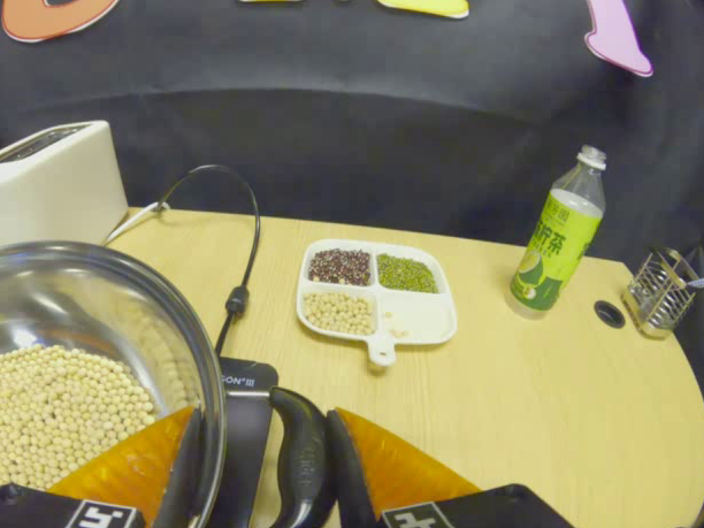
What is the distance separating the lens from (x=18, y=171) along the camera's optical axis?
0.209m

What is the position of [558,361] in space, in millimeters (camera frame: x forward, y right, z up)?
(338, 227, -110)

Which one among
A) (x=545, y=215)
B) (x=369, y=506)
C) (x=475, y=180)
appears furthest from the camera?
(x=475, y=180)

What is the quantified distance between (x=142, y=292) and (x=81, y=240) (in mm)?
229

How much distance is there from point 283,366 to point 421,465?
0.212m

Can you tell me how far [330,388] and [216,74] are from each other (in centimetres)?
50.3

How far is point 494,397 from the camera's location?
0.295 metres

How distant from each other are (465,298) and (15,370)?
428 mm

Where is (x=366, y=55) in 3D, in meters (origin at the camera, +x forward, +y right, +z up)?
(0.468, 0.042, 0.345)

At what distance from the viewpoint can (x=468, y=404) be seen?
0.285 metres

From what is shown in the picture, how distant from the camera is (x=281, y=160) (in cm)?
54.7

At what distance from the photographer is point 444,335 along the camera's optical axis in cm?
33.9

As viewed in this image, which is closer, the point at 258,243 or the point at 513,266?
the point at 258,243

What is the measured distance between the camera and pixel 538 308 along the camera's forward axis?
1.250 feet

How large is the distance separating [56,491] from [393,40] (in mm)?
618

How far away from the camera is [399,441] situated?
11.7cm

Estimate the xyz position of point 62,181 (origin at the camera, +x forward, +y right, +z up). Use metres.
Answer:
(0.272, -0.276, 0.098)

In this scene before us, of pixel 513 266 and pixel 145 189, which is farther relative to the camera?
pixel 145 189

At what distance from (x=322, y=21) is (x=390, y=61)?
120mm

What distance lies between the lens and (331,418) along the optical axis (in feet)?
0.437

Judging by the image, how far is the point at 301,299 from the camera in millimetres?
349

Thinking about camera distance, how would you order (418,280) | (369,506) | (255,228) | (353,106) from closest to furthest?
(369,506), (418,280), (255,228), (353,106)
